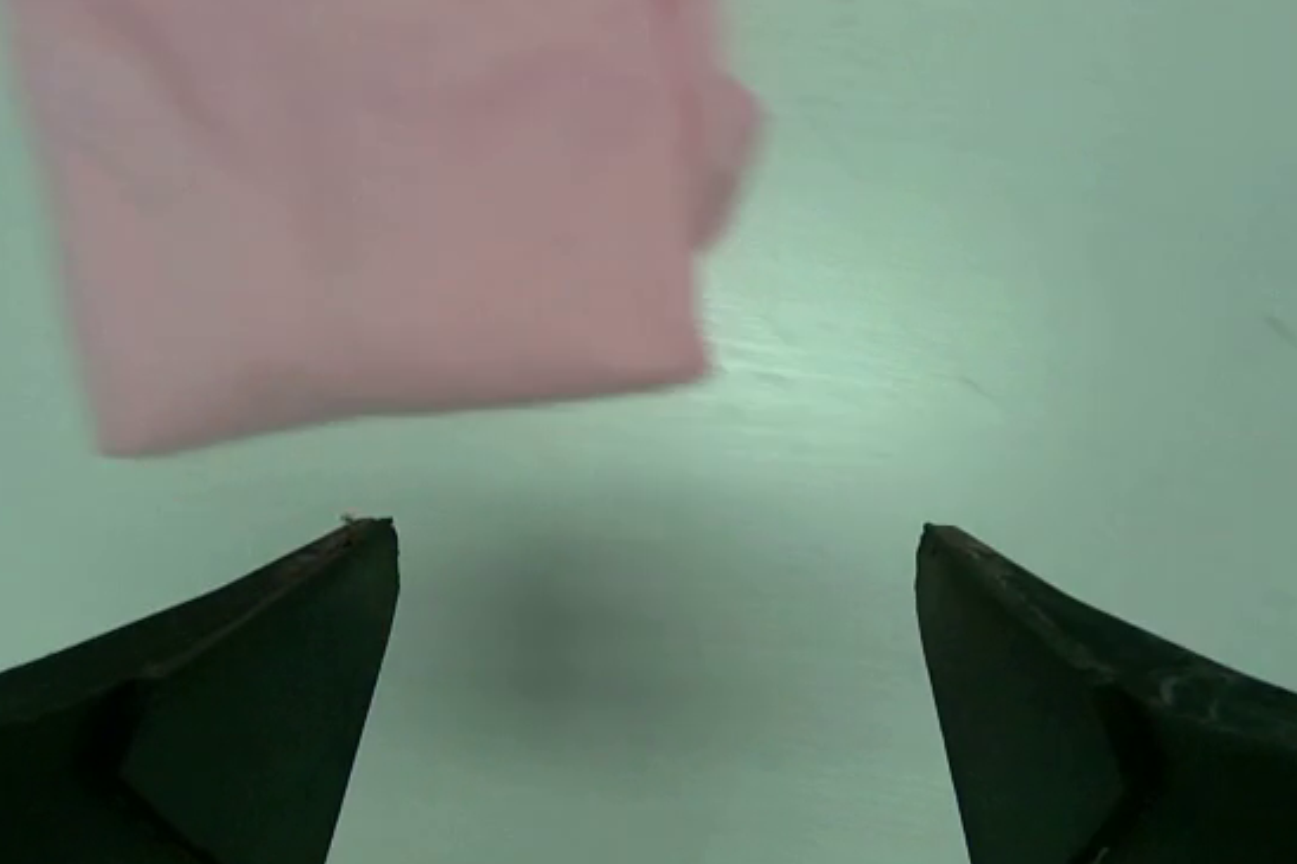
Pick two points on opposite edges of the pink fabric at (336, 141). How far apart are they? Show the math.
True size ≈ 25.7 cm
Opposite edges: (48, 179), (741, 88)
Size in the image = √((741 - 48)² + (179 - 88)²) = 699 px
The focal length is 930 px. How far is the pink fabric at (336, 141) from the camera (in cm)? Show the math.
Depth = focal length × true size / size in the image = 930 × 25.7 / 699 = 34.2 cm
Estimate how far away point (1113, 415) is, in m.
0.356
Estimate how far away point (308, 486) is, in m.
0.342
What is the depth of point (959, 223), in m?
0.352
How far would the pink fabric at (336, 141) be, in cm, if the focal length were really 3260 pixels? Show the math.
Depth = focal length × true size / size in the image = 3260 × 25.7 / 699 = 119.9 cm
